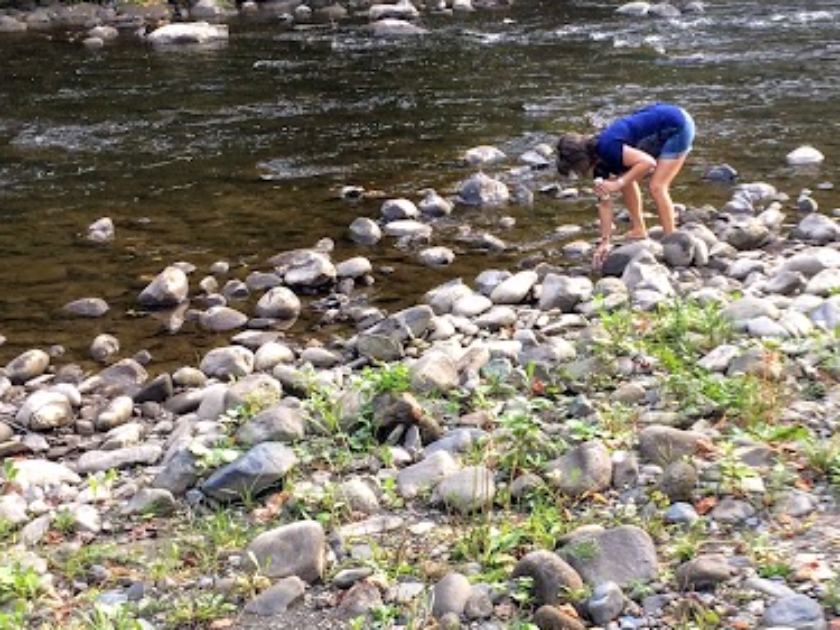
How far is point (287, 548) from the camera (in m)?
4.63
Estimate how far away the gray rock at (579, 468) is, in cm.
491.0
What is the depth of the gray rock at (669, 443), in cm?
506.6
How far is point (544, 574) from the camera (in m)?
4.19
